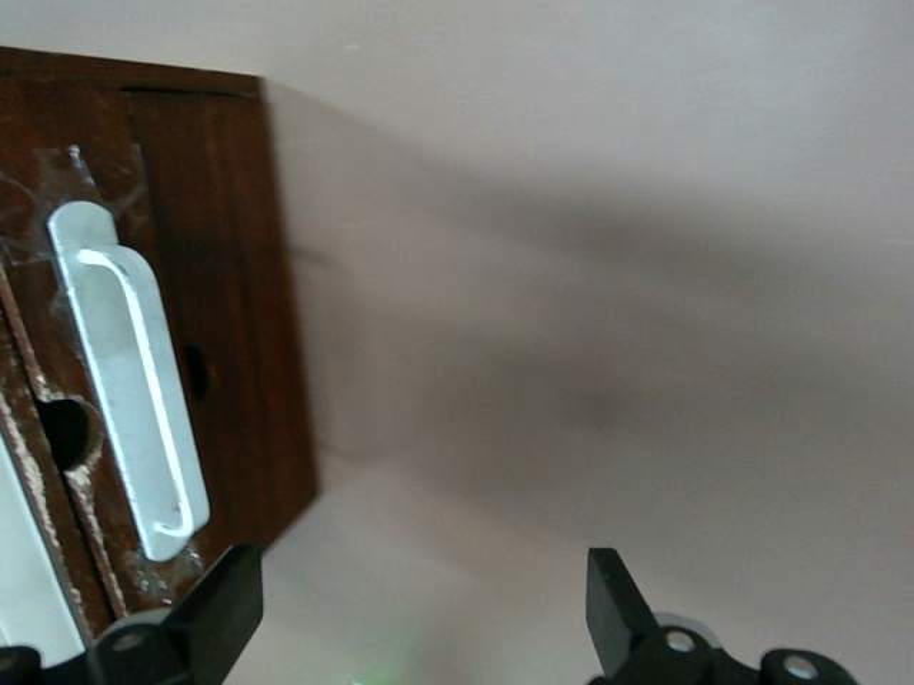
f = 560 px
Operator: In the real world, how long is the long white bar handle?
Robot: 20.8 cm
